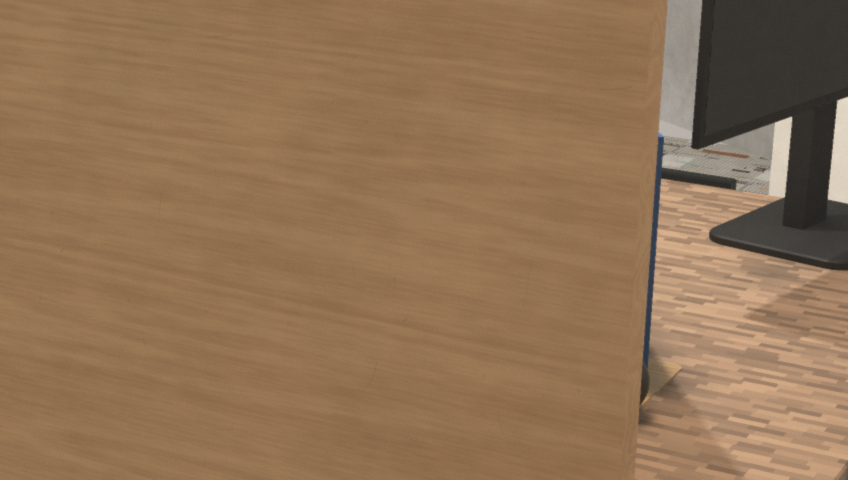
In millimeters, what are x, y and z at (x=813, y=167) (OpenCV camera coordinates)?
(417, -78, 1924)

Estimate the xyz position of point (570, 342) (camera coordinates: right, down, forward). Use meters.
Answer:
(0.070, 0.049, 0.852)

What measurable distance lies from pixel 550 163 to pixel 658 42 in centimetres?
7.6

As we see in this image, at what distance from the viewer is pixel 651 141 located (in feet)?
2.691

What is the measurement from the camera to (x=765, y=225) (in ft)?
6.393

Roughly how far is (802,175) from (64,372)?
110.6 centimetres

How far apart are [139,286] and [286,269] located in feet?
0.316

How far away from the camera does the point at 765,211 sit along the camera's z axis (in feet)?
6.570

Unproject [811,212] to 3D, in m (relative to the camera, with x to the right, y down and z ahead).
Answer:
(0.419, -0.030, 1.943)

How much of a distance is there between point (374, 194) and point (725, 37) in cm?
87.3

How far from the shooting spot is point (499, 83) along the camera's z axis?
32.92 inches

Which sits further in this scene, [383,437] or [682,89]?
[682,89]

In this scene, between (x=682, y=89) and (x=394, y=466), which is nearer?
(x=394, y=466)

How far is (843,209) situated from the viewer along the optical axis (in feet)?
6.628

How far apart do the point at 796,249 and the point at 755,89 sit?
0.665 ft

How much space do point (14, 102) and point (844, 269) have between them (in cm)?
108.2

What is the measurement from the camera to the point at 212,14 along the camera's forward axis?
0.902 m

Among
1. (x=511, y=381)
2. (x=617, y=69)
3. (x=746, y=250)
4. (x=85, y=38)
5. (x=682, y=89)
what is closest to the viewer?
(x=617, y=69)

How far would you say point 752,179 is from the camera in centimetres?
569.3

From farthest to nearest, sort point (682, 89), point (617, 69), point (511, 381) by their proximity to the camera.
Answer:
1. point (682, 89)
2. point (511, 381)
3. point (617, 69)

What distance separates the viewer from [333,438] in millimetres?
932

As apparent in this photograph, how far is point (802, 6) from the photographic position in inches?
70.88
